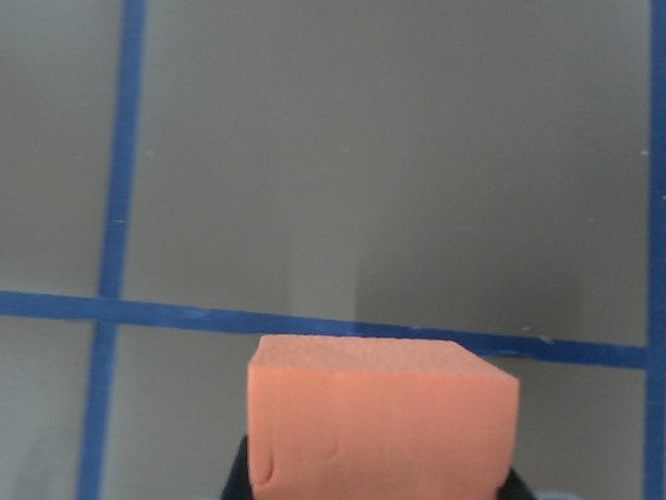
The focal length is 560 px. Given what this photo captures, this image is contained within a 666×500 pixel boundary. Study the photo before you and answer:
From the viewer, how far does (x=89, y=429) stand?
22.9 cm

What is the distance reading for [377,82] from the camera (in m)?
0.251

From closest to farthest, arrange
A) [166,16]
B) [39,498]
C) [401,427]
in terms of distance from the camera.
[401,427] < [39,498] < [166,16]

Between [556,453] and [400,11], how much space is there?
0.206 m

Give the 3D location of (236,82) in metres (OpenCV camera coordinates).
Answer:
(-0.042, -0.073, 0.246)

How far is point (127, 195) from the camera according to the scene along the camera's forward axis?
9.37 inches

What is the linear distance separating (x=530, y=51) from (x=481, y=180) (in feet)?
0.210

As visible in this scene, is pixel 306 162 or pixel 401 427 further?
pixel 306 162

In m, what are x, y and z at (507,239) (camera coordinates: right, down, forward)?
(0.077, -0.005, 0.250)

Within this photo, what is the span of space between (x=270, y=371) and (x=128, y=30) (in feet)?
0.620

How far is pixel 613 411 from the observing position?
0.809 feet

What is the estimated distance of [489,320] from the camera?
9.68 inches

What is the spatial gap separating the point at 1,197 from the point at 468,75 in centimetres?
20.8

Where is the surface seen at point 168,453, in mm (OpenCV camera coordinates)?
(-68, 84, 230)

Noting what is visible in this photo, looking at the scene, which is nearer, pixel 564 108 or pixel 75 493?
pixel 75 493

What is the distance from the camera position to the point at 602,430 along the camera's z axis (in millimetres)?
246

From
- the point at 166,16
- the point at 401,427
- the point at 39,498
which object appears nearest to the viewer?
the point at 401,427

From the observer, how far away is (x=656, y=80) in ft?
0.855

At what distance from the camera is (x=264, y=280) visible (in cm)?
24.0

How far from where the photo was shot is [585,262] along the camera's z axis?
0.825 ft

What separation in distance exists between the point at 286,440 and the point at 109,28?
20.5 centimetres

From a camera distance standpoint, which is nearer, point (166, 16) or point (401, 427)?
point (401, 427)

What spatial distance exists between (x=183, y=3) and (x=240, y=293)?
13.0cm
